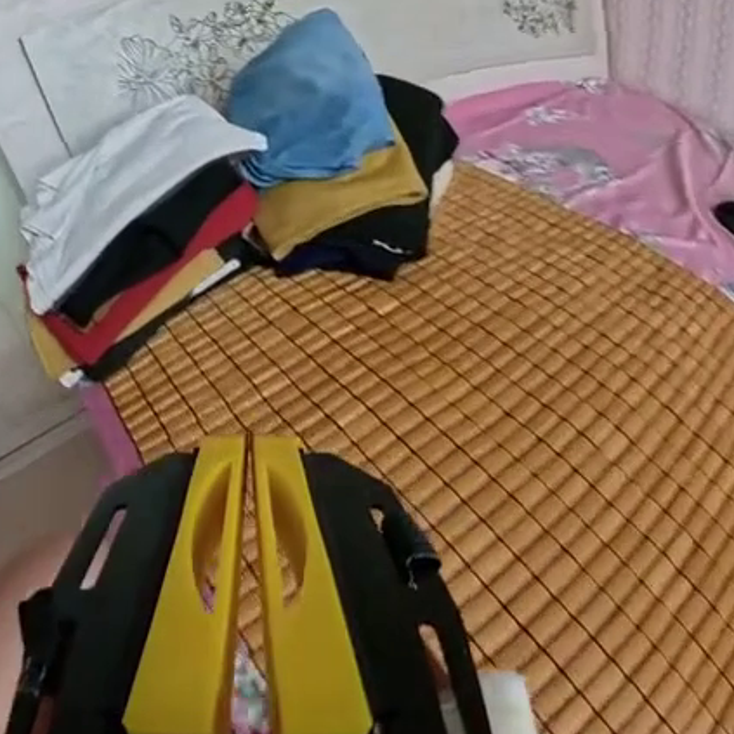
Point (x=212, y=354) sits 66.2 centimeters from the camera.
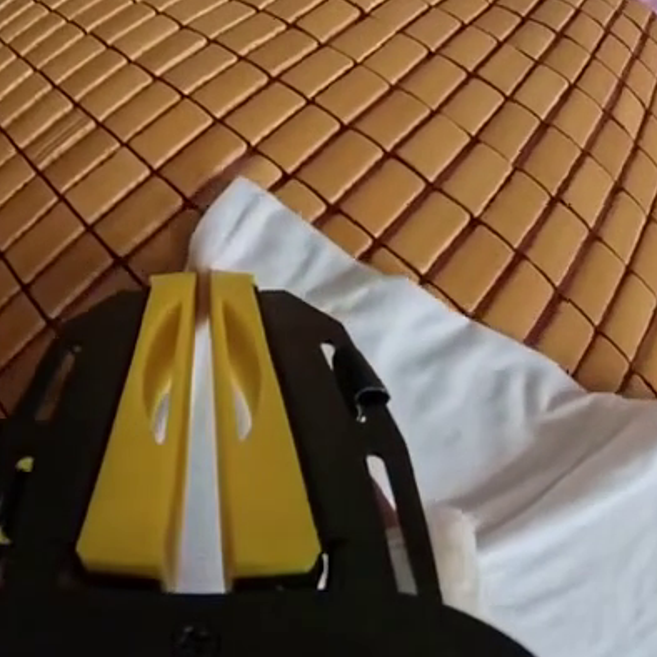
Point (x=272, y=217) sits 20.1 centimeters from the camera.
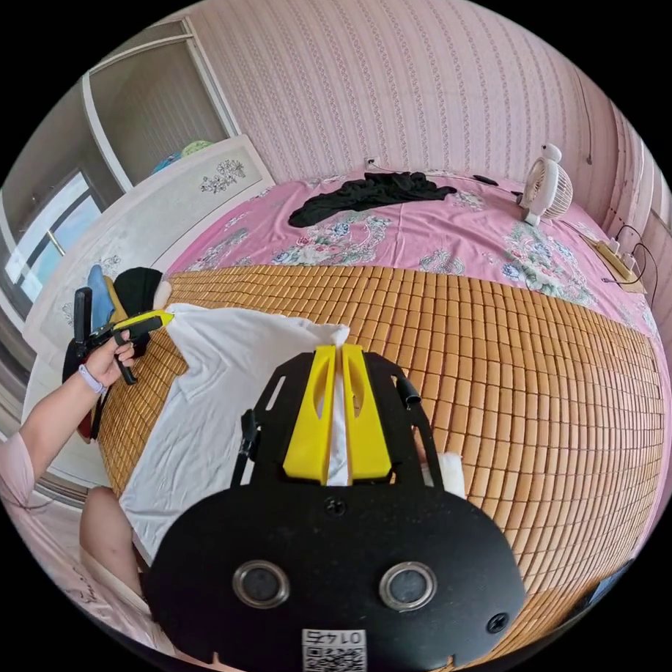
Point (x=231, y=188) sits 116.9 centimeters from the camera.
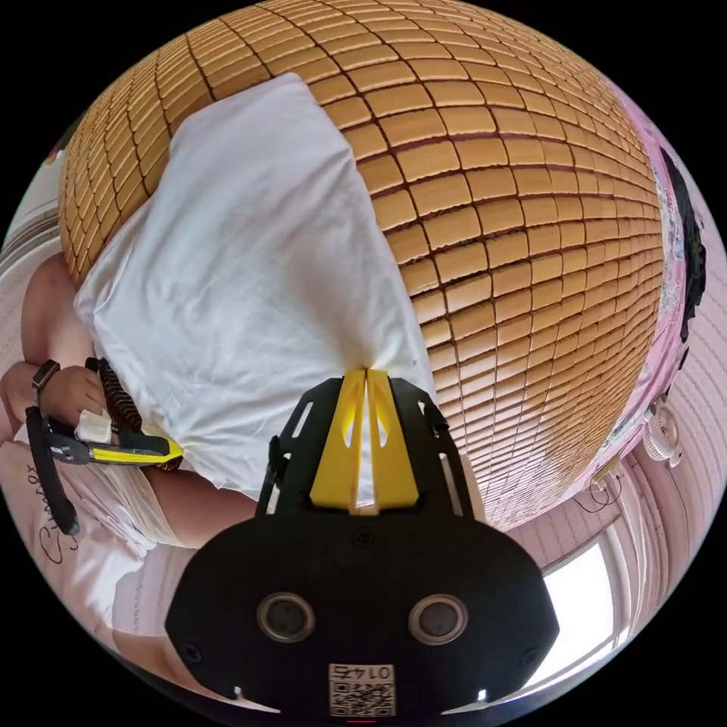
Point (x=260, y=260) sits 10.1 centimeters from the camera.
